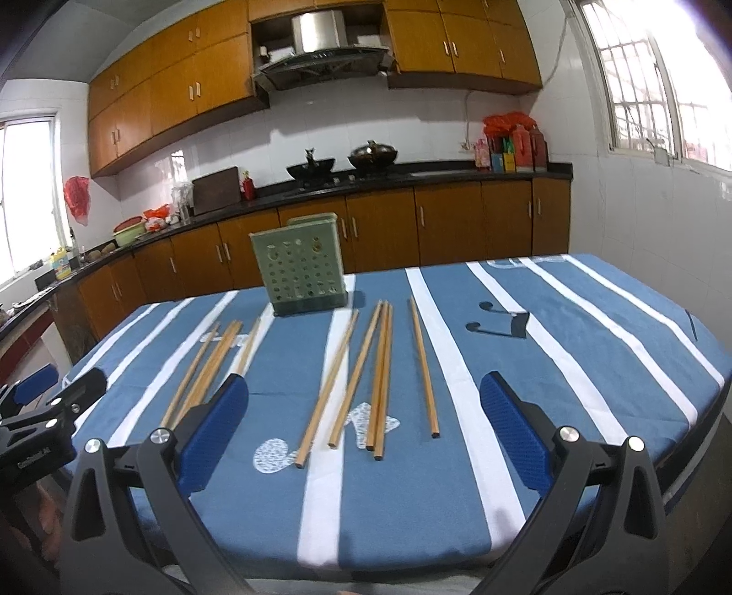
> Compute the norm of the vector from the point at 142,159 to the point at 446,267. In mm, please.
approx. 2644 millimeters
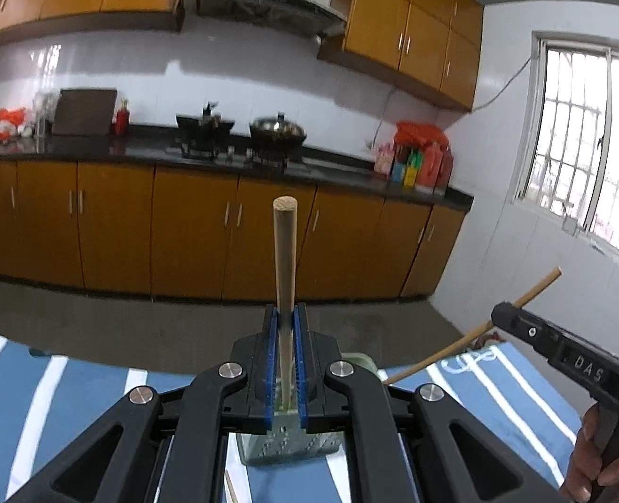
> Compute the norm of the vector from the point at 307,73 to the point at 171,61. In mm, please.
approx. 861 millimeters
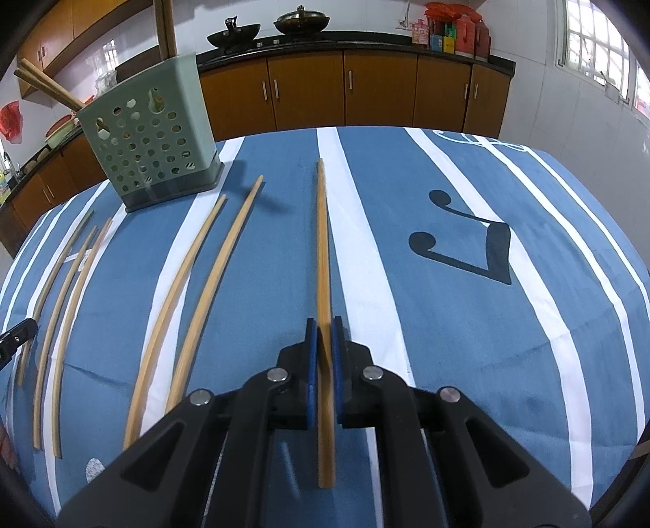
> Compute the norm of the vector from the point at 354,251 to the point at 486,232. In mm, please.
approx. 116 millimeters
